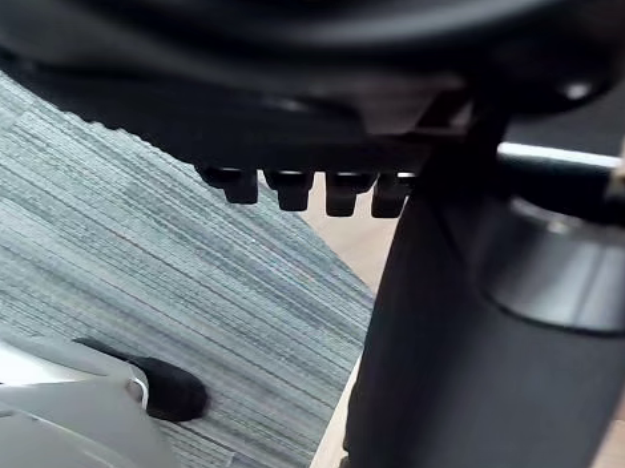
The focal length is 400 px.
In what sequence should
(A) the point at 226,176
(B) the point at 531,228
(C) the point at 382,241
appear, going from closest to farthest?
(B) the point at 531,228 < (A) the point at 226,176 < (C) the point at 382,241

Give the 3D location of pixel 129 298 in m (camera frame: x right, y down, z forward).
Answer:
(-0.254, 0.090, 0.556)

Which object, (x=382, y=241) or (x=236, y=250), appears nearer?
(x=382, y=241)

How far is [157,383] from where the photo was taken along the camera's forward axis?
537 mm

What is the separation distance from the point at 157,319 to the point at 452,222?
1.899 feet

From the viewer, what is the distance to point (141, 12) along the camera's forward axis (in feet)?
0.145

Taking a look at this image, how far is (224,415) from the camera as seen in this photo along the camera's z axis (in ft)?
1.862

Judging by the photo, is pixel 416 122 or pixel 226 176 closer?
pixel 416 122

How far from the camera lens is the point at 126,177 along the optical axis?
0.591 meters

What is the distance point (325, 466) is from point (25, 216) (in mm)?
540

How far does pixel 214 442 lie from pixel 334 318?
0.260m

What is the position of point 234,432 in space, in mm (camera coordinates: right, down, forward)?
(-114, 291, 567)

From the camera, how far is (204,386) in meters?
0.566

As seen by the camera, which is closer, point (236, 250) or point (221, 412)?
point (221, 412)

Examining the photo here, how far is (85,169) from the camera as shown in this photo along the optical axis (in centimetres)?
57.2

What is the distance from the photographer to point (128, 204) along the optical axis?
584 millimetres

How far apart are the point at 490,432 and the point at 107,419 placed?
0.160m

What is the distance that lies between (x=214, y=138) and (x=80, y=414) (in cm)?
13.6

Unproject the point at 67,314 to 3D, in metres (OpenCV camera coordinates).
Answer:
(-0.320, 0.106, 0.524)

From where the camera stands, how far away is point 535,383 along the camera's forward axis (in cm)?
4.3

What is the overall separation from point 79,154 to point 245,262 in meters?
0.273

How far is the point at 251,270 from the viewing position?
24.87 inches

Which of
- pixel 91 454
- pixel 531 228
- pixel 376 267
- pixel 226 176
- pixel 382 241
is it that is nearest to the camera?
pixel 531 228
